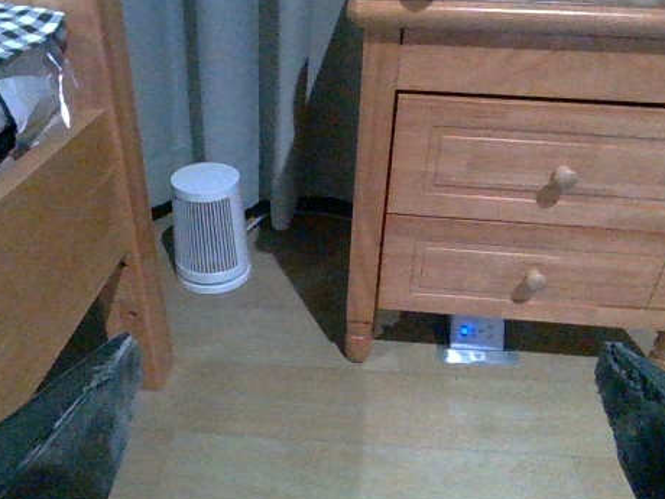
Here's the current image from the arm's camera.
Input: Which is closer to where the photo was taken from, the point at (38, 450) or the point at (430, 373)?
Output: The point at (38, 450).
Input: Going by depth from the camera, is the blue light at (464, 330) the nearer one relative to the point at (522, 141)? Return a boolean.
Output: False
Input: Please tell me whether the point at (259, 188) or the small white ribbed appliance at (208, 227) is farther from the camera.
Output: The point at (259, 188).
Input: what is distance of the point at (52, 425) to the camera
Use meters.
Output: Around 0.074 m.
